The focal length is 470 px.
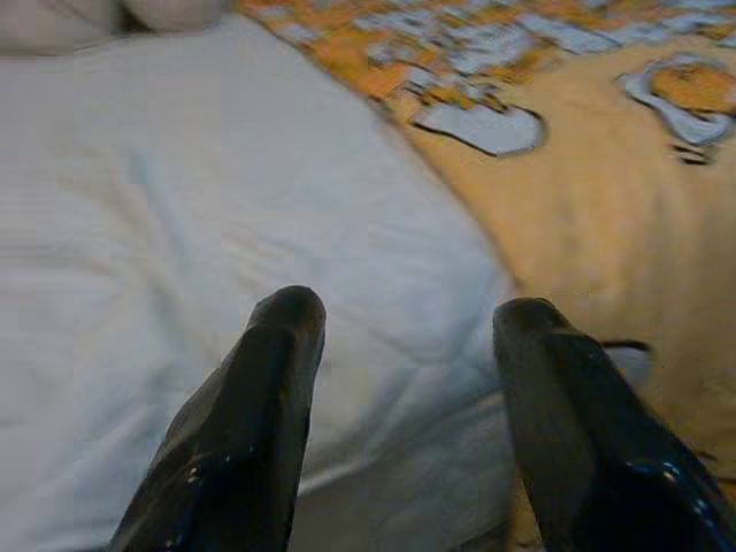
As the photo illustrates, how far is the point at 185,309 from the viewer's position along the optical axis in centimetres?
31.9

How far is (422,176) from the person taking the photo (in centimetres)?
43.6

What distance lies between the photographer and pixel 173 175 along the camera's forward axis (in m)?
0.459

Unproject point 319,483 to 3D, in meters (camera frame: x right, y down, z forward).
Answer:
(-0.034, 0.135, 0.305)

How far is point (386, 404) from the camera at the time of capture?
0.323m

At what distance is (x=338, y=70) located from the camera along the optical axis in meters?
0.684

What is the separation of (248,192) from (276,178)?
0.111ft

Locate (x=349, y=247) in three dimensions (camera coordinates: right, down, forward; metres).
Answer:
(-0.018, -0.022, 0.364)

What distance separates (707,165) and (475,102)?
228 mm

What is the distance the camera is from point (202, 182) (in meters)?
0.447

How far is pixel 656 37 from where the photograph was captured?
723 millimetres

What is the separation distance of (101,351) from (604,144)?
0.444 meters

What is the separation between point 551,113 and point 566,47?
0.959ft

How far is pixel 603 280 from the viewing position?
14.24 inches

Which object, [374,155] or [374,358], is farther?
[374,155]

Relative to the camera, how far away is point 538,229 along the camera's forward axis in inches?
14.59

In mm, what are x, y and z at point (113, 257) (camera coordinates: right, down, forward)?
(-196, -15, 354)

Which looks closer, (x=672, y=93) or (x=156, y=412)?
(x=156, y=412)

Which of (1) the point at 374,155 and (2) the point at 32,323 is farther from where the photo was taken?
(1) the point at 374,155

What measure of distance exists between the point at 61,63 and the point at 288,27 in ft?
1.348

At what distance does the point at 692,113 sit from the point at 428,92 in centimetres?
27.4

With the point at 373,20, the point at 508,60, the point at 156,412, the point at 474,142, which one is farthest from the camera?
the point at 373,20

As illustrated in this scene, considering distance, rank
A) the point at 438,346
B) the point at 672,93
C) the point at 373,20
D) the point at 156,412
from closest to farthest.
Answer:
1. the point at 156,412
2. the point at 438,346
3. the point at 672,93
4. the point at 373,20
